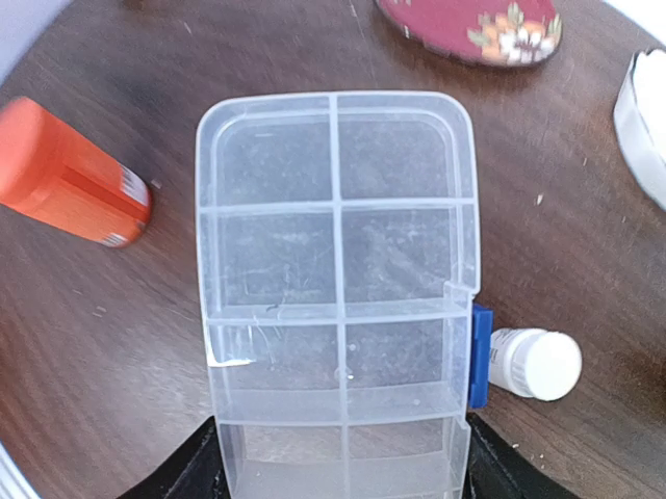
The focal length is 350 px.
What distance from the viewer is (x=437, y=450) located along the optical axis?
3.19 inches

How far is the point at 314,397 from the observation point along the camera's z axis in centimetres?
8.3

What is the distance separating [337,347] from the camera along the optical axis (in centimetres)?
8.3

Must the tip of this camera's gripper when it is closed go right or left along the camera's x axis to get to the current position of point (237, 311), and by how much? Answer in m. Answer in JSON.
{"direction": "left", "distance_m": 0.027}

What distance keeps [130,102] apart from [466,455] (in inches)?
12.13

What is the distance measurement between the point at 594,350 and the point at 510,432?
0.074 m

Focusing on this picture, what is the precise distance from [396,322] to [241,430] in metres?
0.050

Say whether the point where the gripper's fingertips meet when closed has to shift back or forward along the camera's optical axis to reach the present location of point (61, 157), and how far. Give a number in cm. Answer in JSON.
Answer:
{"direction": "forward", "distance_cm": 3.5}

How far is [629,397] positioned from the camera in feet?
0.538

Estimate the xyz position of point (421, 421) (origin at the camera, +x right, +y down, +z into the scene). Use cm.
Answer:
(2.1, 4.4, 7.9)

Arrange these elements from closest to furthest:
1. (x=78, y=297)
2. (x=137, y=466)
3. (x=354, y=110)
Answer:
(x=354, y=110), (x=137, y=466), (x=78, y=297)

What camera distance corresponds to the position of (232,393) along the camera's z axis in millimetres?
86

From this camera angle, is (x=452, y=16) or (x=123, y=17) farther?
(x=123, y=17)

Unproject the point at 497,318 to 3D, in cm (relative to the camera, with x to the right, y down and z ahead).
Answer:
(9.1, 4.1, 18.4)

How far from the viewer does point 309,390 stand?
3.29 inches

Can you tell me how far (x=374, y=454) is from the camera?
81 mm

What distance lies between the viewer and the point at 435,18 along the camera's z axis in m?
0.225

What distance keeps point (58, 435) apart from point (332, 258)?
0.271 meters

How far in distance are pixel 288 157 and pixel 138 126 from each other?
0.701 feet

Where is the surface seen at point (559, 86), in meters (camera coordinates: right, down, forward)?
(0.169, -0.123, 0.215)

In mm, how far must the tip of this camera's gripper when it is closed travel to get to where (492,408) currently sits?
124

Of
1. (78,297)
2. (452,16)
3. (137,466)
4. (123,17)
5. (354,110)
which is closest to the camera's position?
(354,110)

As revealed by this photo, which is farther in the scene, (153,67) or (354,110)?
(153,67)

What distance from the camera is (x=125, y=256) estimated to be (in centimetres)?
20.7

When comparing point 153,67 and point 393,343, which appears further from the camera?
point 153,67

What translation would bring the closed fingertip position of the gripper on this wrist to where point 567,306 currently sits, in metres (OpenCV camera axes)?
(0.138, -0.018, 0.090)

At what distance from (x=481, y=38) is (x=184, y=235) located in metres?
0.252
